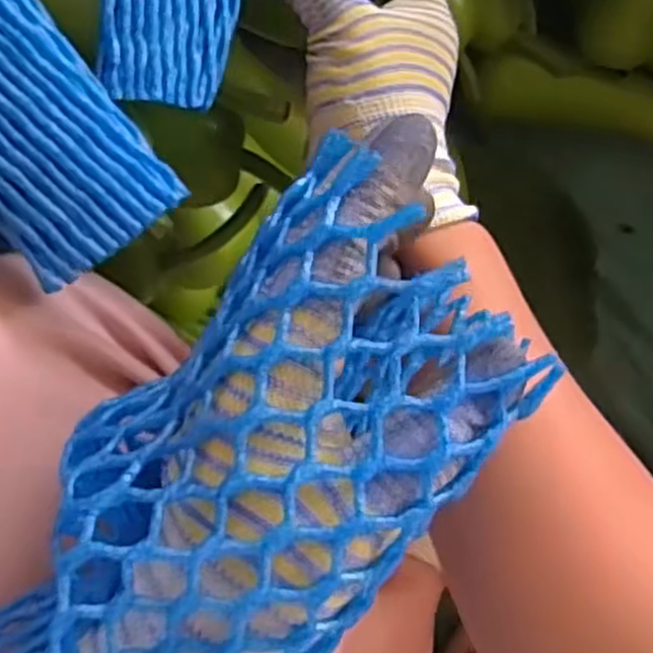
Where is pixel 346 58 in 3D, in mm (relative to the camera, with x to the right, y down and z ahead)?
(7, -96, 275)

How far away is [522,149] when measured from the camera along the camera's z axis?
0.600 meters

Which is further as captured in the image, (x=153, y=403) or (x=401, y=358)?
(x=153, y=403)

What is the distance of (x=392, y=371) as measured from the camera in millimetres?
202

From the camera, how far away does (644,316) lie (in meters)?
0.653

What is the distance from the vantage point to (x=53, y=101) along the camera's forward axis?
245 millimetres

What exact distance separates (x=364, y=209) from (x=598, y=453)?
0.136 metres

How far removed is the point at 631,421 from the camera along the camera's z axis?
63.1 centimetres

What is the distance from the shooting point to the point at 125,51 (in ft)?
0.844

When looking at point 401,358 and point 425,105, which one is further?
point 425,105

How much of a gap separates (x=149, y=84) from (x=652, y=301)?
1.688 feet

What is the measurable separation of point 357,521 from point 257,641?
39mm

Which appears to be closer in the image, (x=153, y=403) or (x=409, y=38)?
(x=153, y=403)

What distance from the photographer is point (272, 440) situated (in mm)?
206

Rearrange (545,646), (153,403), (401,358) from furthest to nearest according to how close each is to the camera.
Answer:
(545,646), (153,403), (401,358)

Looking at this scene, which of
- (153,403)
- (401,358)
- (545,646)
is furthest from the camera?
(545,646)

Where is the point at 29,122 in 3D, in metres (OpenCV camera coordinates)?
(-0.091, -0.064, 0.245)

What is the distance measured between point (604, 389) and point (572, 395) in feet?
1.151

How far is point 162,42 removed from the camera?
26.1 centimetres

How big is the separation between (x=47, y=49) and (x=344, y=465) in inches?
6.10

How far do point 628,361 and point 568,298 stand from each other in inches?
3.09

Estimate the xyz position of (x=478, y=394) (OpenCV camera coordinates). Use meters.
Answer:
(0.040, 0.017, 0.207)

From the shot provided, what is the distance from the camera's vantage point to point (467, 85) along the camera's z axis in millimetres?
519
